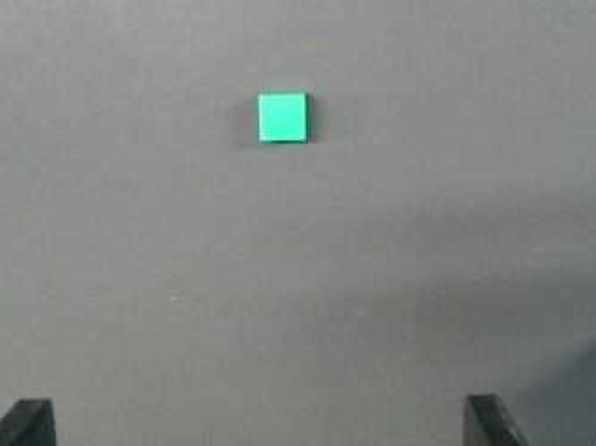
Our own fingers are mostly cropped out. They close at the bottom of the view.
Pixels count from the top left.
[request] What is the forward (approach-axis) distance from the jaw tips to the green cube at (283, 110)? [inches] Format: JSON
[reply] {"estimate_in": 15.8}
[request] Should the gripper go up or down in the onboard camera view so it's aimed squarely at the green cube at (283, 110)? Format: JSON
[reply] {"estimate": "up"}
